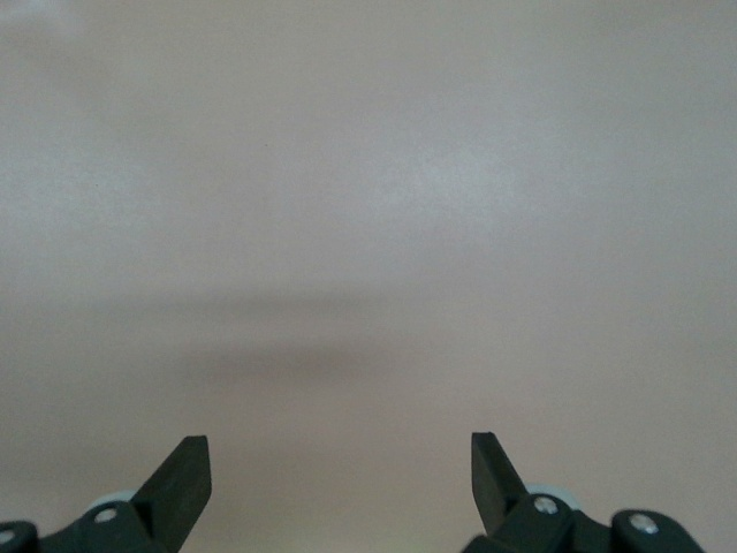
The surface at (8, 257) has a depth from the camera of 64.1 centimetres.
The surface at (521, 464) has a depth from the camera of 64.7 centimetres.
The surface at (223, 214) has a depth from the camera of 62.4 centimetres.
